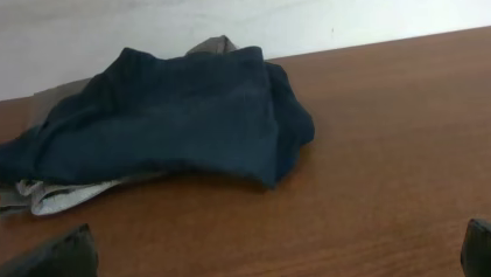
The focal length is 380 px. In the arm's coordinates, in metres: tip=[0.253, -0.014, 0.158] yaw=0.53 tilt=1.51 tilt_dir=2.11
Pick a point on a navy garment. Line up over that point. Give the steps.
Navy garment: at (176, 118)
Going straight down, the gripper lands: below the image
Error right in the image ~ -0.125 m
Error up in the image ~ 0.273 m
Image right, in the arm's axes = (cos(yaw), sin(yaw)) = (cos(0.53), sin(0.53)) = (0.863, 0.506)
Image up, in the arm's axes = (-sin(yaw), cos(yaw)) = (-0.506, 0.863)
Move = error right * image right + error up * image up = -0.125 * (0.863, 0.506) + 0.273 * (-0.506, 0.863) = (-0.246, 0.172) m
New position = tip + move = (0.253, -0.014) + (-0.246, 0.172) = (0.007, 0.158) m
Distance to move = sqrt((-0.246)**2 + 0.172**2) = 0.300 m
Already lined up (within 0.02 m)? 0.300 >= 0.02, so no
